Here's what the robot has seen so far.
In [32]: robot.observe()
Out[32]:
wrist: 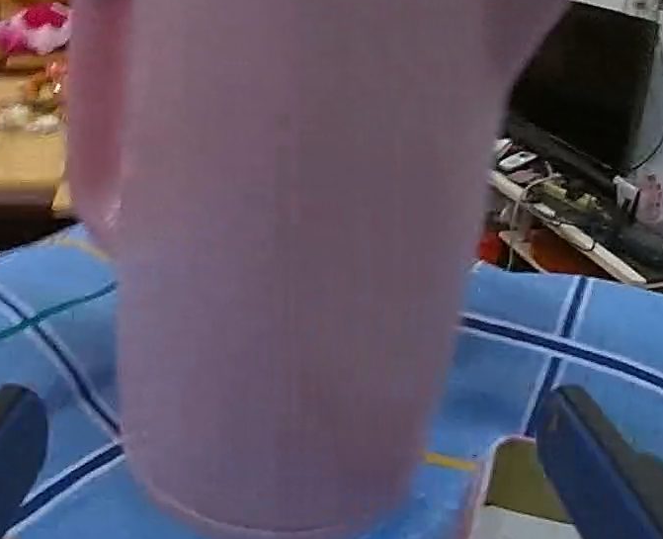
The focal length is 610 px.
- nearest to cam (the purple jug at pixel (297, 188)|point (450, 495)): the purple jug at pixel (297, 188)
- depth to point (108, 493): 22cm
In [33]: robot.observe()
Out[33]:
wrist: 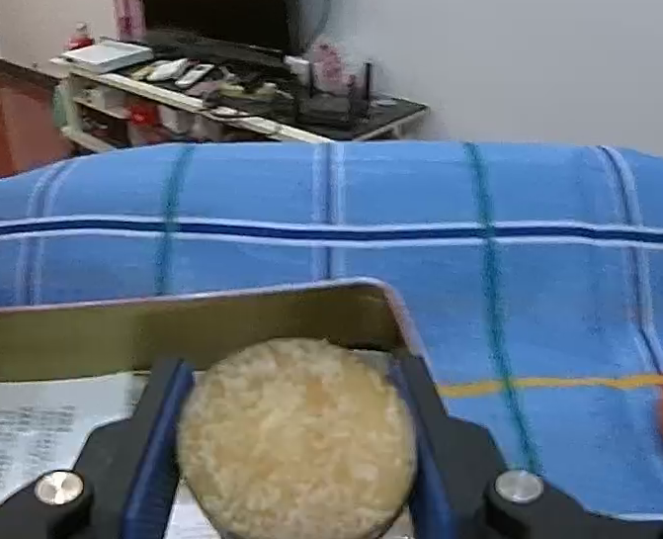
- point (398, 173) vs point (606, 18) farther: point (606, 18)
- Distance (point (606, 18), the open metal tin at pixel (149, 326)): 126cm
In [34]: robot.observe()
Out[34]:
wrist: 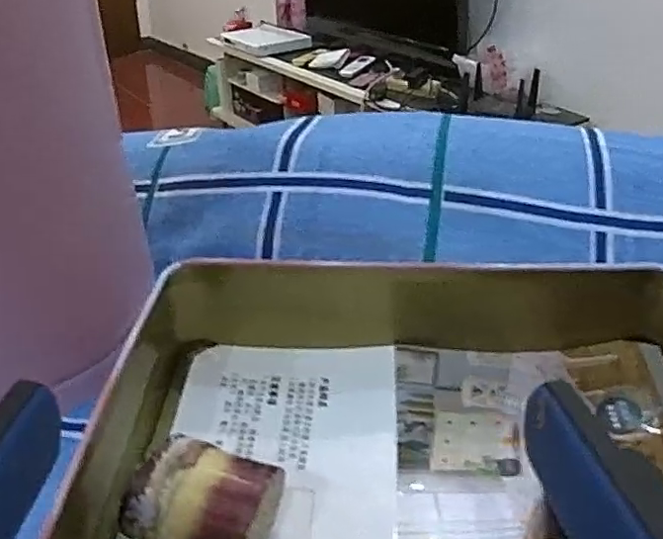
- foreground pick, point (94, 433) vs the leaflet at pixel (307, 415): point (94, 433)
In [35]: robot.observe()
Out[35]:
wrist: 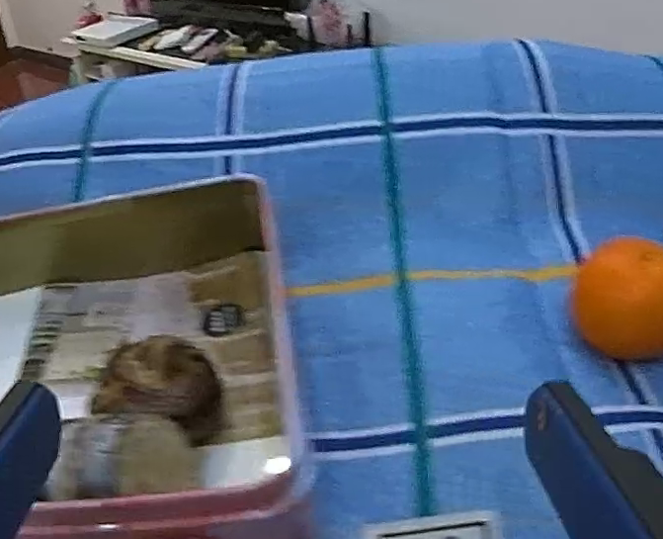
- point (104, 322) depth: 25cm
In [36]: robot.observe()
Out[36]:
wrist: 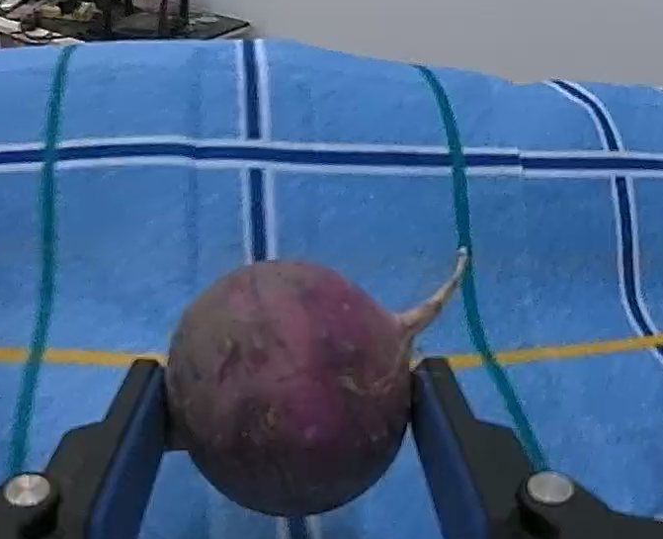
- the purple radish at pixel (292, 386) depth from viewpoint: 10cm
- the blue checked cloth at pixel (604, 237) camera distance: 24cm
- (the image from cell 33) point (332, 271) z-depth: 29cm
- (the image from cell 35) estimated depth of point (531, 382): 20cm
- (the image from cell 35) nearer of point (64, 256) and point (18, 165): point (64, 256)
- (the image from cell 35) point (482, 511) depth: 16cm
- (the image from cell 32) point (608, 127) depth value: 157cm
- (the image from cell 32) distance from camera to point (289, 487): 20cm
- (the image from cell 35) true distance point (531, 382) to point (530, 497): 5cm
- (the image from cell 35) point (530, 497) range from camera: 16cm
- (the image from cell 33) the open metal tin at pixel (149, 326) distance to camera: 24cm
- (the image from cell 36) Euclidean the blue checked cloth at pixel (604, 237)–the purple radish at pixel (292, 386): 19cm
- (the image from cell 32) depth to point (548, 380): 29cm
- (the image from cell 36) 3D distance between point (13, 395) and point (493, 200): 19cm
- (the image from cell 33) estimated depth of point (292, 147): 33cm
